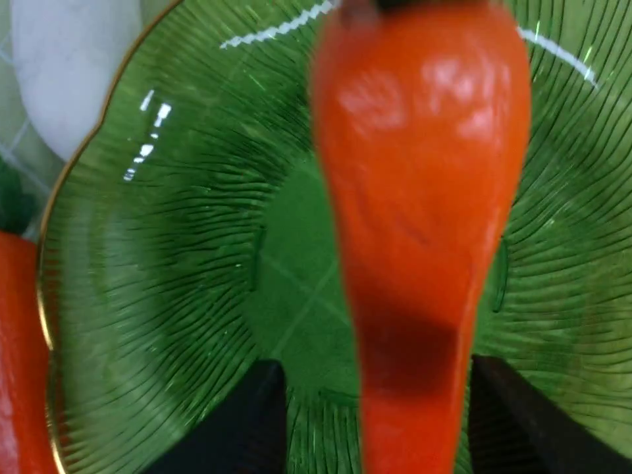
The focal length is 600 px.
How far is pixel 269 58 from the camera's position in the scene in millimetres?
249

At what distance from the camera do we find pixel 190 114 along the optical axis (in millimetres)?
255

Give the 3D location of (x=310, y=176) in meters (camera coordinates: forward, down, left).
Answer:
(0.242, -0.025, 0.002)

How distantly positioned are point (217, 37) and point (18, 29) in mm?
85

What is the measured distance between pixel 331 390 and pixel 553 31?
0.475 feet

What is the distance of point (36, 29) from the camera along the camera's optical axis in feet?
0.83

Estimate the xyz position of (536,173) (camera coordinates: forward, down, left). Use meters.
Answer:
(0.202, -0.022, -0.076)

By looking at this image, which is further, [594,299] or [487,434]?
[594,299]

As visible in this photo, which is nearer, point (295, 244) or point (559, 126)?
point (559, 126)

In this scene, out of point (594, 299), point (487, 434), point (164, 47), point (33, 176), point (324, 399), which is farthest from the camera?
point (33, 176)

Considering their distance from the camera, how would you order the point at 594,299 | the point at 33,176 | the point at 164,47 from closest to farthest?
1. the point at 594,299
2. the point at 164,47
3. the point at 33,176

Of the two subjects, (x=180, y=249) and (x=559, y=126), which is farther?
(x=180, y=249)

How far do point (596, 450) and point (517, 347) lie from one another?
120 mm

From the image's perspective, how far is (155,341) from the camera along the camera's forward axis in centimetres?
23.5

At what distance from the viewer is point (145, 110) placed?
0.25 m

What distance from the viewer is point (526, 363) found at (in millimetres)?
191

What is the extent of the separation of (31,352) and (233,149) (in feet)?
0.38

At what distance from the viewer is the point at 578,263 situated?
18.9 cm

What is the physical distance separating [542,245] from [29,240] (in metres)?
0.23

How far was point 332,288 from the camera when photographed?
0.746ft

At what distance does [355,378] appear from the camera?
215 millimetres

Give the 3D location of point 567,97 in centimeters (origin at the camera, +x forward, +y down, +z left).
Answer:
(19.7, -4.7, -8.4)

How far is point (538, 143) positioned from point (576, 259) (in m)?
0.04
